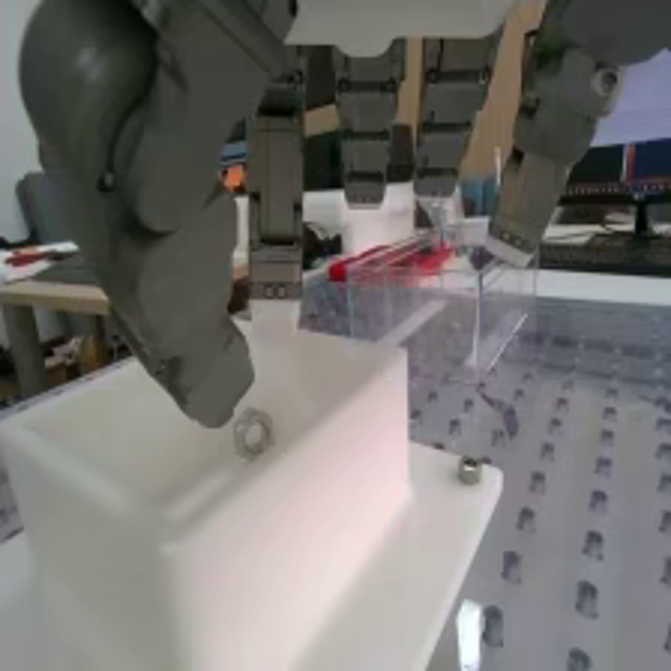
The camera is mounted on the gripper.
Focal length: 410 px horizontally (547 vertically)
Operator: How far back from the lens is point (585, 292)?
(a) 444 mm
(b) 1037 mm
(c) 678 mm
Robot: c
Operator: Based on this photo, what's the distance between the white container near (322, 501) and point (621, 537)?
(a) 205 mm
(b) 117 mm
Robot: b
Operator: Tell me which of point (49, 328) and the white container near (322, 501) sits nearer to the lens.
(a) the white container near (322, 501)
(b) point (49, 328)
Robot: a
